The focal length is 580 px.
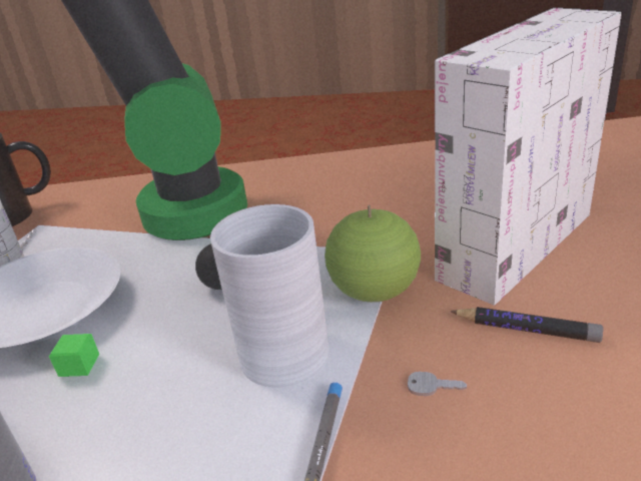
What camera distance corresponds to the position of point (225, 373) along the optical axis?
0.439m

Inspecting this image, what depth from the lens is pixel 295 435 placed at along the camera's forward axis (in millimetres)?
383

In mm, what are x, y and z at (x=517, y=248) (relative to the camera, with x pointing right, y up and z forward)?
(161, -6, 475)

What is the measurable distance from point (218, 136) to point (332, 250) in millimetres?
188

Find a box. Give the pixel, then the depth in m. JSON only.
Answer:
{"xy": [518, 145], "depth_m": 0.419}

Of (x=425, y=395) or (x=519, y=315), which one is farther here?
(x=519, y=315)

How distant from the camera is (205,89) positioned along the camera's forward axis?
1.938ft

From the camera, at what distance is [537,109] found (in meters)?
0.424

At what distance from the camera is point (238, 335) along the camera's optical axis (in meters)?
0.410

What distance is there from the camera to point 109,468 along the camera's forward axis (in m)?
0.376

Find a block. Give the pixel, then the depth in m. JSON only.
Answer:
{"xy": [74, 355], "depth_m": 0.440}

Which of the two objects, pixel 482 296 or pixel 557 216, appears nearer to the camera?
pixel 482 296

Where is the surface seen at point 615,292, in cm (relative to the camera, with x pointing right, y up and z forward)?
(24.2, -4.2, 47.7)

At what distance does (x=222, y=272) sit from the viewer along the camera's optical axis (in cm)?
38.3

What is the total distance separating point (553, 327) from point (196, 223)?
0.355 meters

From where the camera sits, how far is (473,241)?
46.3 cm

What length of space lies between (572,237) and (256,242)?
30.9cm

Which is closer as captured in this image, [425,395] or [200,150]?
[425,395]

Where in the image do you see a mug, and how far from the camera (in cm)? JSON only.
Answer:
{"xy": [272, 293], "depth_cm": 37.7}
